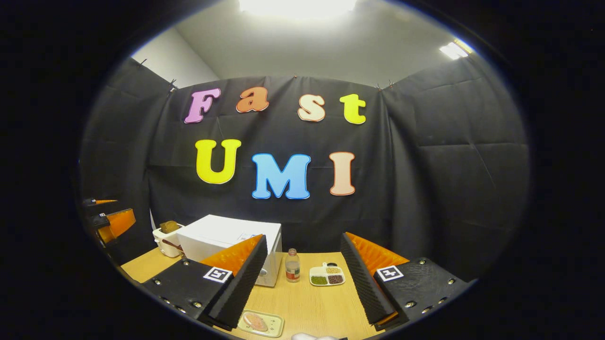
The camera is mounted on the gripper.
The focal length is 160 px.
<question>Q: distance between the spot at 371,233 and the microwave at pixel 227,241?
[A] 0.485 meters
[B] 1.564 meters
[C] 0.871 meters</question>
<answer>C</answer>
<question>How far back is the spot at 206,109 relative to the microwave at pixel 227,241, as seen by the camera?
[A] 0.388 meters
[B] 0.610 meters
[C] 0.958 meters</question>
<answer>A</answer>
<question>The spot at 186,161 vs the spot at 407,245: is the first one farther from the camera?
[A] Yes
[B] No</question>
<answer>A</answer>
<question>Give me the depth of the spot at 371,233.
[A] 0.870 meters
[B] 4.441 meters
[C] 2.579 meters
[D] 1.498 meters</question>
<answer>A</answer>
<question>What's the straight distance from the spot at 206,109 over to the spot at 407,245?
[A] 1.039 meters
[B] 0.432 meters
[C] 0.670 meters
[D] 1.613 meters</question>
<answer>D</answer>
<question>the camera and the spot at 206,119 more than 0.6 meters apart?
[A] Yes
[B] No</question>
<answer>A</answer>
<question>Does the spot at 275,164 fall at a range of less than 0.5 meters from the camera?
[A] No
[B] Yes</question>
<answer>A</answer>
